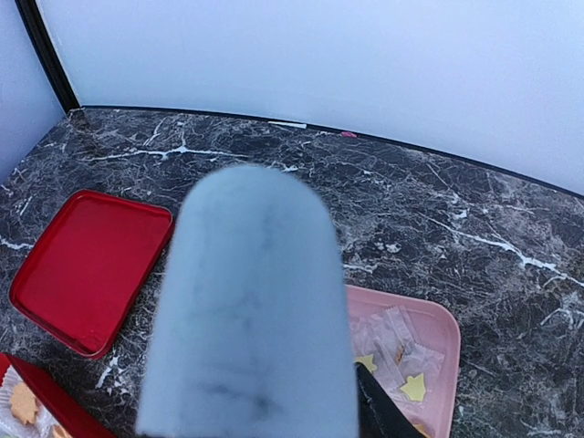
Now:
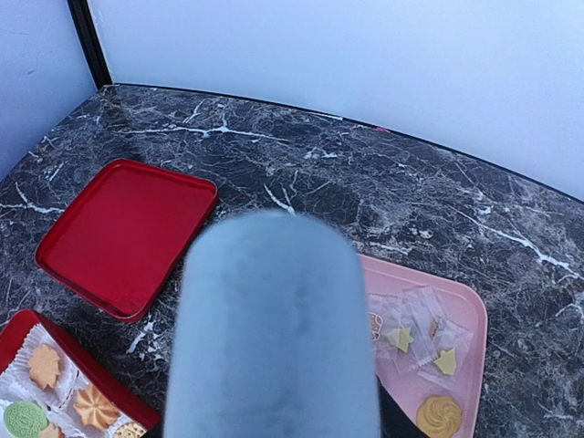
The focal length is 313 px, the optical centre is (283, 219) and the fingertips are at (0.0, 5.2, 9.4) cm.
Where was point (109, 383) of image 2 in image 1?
[76, 421]
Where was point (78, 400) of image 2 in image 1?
[54, 434]
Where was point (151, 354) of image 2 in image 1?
[118, 388]
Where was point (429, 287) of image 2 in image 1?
[395, 308]
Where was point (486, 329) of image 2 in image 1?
[460, 349]
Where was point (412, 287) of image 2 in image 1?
[376, 310]
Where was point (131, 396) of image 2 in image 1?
[103, 429]
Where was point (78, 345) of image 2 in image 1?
[52, 381]
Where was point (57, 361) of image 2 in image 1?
[34, 399]
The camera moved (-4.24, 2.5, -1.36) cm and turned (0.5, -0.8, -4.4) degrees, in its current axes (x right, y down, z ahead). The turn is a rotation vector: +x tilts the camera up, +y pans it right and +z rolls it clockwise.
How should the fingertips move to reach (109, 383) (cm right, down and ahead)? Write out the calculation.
Same point in image 1: (76, 421)
Lens distortion: too large to triangulate
Depth by eye ≈ 19.4 cm
Right of the camera ≈ -13.6 cm
Down from the camera ≈ 12.7 cm
Offset = (right, down, depth) − fingertips = (-13.6, 12.7, 19.4) − (0.0, 5.2, 9.4) = (-13.6, 7.5, 10.0) cm
Between the fingers? no
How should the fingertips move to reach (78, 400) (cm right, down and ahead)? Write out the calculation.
Same point in image 1: (54, 434)
Lens distortion: too large to triangulate
Depth by eye ≈ 19.5 cm
Right of the camera ≈ -17.3 cm
Down from the camera ≈ 15.3 cm
Offset = (right, down, depth) − fingertips = (-17.3, 15.3, 19.5) − (0.0, 5.2, 9.4) = (-17.3, 10.1, 10.1) cm
Between the fingers? no
